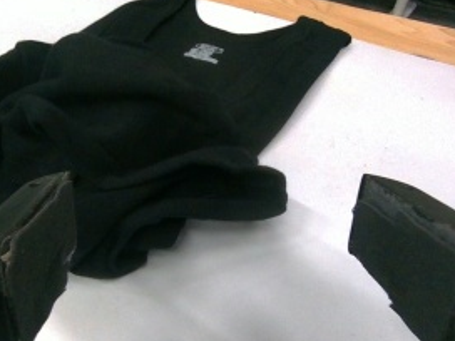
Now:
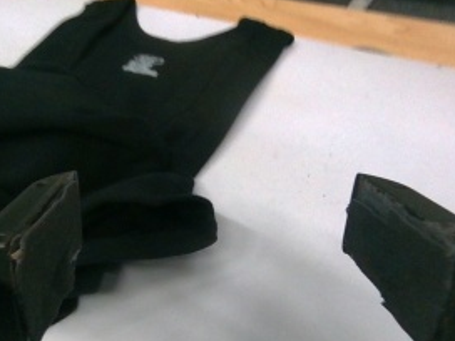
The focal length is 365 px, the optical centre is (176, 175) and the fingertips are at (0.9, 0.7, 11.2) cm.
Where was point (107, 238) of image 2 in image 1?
[189, 198]
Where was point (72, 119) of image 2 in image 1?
[161, 88]
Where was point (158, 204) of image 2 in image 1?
[236, 171]
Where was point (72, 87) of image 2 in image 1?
[156, 61]
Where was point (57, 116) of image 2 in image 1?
[148, 83]
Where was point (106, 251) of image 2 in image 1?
[188, 210]
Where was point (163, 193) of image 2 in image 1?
[238, 162]
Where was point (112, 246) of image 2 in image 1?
[193, 206]
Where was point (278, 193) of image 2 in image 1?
[335, 178]
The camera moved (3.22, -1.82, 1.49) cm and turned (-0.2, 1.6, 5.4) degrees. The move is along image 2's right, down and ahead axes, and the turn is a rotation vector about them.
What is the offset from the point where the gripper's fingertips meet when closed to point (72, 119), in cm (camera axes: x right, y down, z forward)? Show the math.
Same point in image 1: (161, 88)
Lens distortion: small
Without the rotation = (161, 88) rotated by (0.2, -1.6, -5.4) degrees = (143, 89)
Disparity in x = 143 - 72 = 71 px
Pixels from centre = 143 - 176 = -33 px
Depth = (focal length * move right - pixels from centre * move ahead) / disparity = (365 * 3.22 - (-33) * 1.49) / 71 = (1175.3 - (-49.17)) / 71 = 1224.47 / 71 = 17.2 cm
Right of the camera = (x - centre x) * depth / focal length = (72 - 176) * 17.2 / 365 = -4.9 cm
Down from the camera = (y - centre y) * depth / focal length = (119 - 175) * 17.2 / 365 = -2.6 cm
From the fingertips = (right, down, depth) - fingertips = (-4.9, -2.6, 17.2) - (0.9, 0.7, 11.2) = (-5.8, -3.3, 6.0) cm
Would the fingertips close on that exact spot? no
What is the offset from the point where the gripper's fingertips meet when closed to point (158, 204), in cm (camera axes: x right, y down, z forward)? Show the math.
Same point in image 1: (236, 171)
Lens distortion: small
Without the rotation = (236, 171) rotated by (0.2, -1.6, -5.4) degrees = (225, 165)
Disparity in x = 225 - 158 = 67 px
Pixels from centre = 225 - 176 = 49 px
Depth = (focal length * move right - pixels from centre * move ahead) / disparity = (365 * 3.22 - 49 * 1.49) / 67 = (1175.3 - 73.01) / 67 = 1102.29 / 67 = 16.5 cm
Right of the camera = (x - centre x) * depth / focal length = (158 - 176) * 16.5 / 365 = -0.8 cm
Down from the camera = (y - centre y) * depth / focal length = (204 - 175) * 16.5 / 365 = 1.3 cm
From the fingertips = (right, down, depth) - fingertips = (-0.8, 1.3, 16.5) - (0.9, 0.7, 11.2) = (-1.7, 0.6, 5.3) cm
Would the fingertips close on that exact spot? no
